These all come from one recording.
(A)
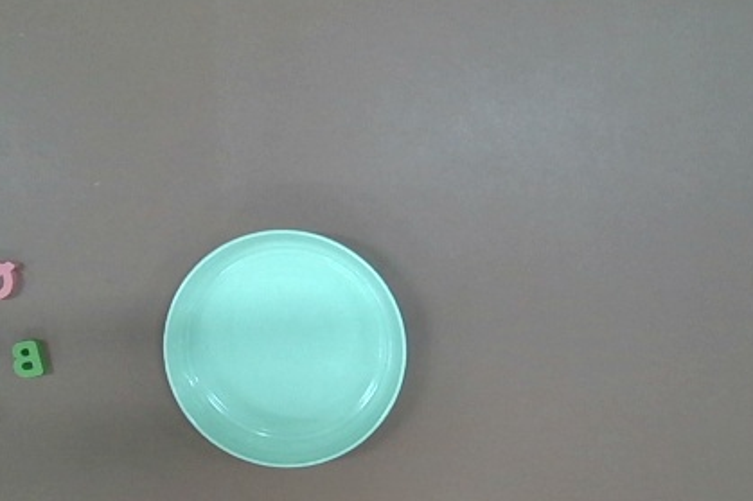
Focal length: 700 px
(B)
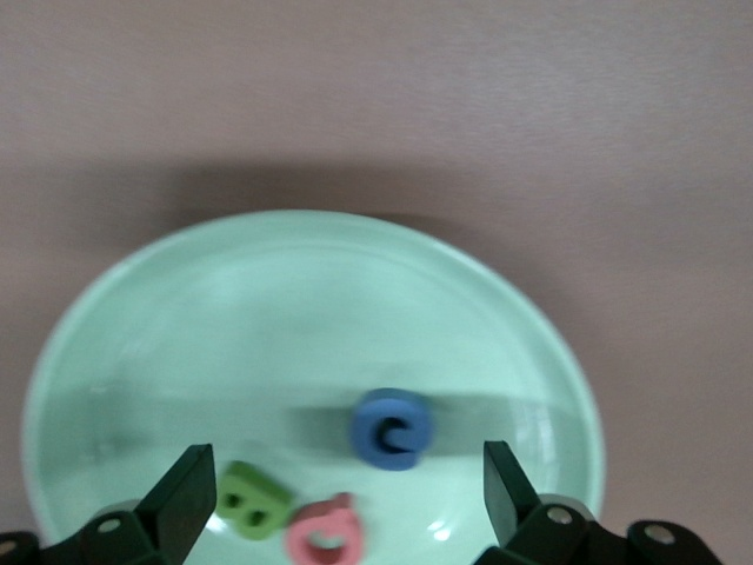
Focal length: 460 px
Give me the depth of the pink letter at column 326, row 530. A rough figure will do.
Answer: 0.18 m
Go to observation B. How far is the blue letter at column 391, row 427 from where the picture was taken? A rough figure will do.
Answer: 0.17 m
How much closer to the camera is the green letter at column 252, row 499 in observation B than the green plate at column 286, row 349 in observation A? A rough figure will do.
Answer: 0.41 m
